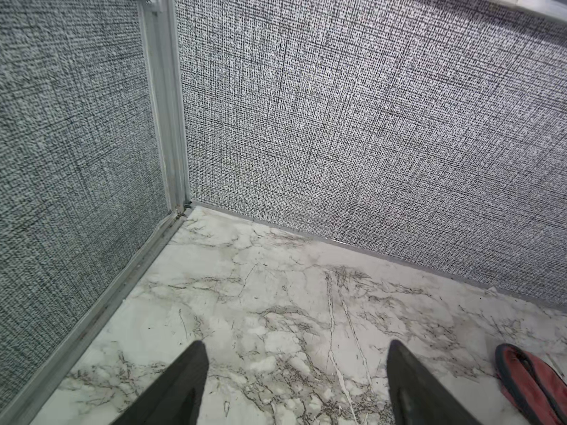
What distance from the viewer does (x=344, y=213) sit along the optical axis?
57.0cm

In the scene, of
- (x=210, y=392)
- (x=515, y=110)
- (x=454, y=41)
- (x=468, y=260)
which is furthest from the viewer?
(x=468, y=260)

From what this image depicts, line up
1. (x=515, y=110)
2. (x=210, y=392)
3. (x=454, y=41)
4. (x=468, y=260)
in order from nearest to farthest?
1. (x=210, y=392)
2. (x=454, y=41)
3. (x=515, y=110)
4. (x=468, y=260)

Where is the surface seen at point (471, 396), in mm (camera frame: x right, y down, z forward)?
(314, 288, 373)

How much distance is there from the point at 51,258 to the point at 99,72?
0.248m

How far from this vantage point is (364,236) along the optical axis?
59.5 centimetres

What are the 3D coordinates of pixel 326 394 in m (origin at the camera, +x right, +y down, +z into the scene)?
(0.065, 0.253, 0.344)

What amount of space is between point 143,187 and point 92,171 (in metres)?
0.125

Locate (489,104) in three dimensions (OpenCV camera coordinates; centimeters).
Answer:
(34.9, -17.2, 39.0)

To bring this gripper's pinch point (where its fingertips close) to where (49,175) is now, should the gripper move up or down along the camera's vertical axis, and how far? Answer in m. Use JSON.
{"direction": "up", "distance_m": 0.096}

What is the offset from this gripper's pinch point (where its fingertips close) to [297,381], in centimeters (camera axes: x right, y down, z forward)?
(1.9, 18.5, 25.8)

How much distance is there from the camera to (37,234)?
315mm

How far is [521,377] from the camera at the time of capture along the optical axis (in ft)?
1.286

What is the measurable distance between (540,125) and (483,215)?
0.615ft

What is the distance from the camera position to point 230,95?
465 millimetres

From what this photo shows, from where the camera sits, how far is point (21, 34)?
25.5cm

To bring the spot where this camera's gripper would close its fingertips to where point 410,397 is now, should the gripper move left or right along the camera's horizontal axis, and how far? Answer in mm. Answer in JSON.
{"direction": "right", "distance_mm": 36}

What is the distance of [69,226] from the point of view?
35.4 cm

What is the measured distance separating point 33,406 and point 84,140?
0.317m

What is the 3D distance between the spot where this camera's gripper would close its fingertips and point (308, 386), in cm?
31.9

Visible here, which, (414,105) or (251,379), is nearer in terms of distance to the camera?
(251,379)

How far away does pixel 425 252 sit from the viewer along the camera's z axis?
1.916ft

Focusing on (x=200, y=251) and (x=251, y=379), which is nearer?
(x=251, y=379)

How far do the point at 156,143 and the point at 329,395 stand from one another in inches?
20.83

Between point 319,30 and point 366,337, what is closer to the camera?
point 319,30

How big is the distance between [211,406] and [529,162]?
2.167 feet

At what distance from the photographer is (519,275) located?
567 mm
